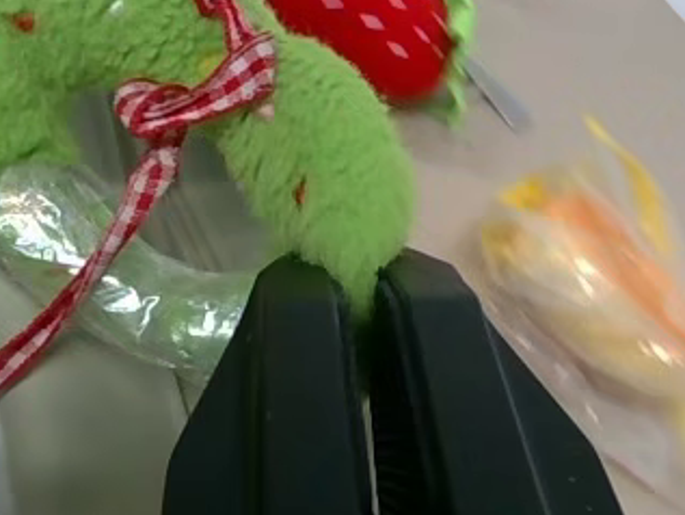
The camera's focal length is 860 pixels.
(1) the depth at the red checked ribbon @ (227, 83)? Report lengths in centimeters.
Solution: 9.8 cm
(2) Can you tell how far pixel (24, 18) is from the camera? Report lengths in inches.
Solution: 4.0 in
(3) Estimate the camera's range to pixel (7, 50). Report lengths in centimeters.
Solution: 10.1 cm
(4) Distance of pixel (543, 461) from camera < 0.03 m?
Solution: nope
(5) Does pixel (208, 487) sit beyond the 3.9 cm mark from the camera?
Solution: yep
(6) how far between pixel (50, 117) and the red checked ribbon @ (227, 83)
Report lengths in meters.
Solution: 0.026 m
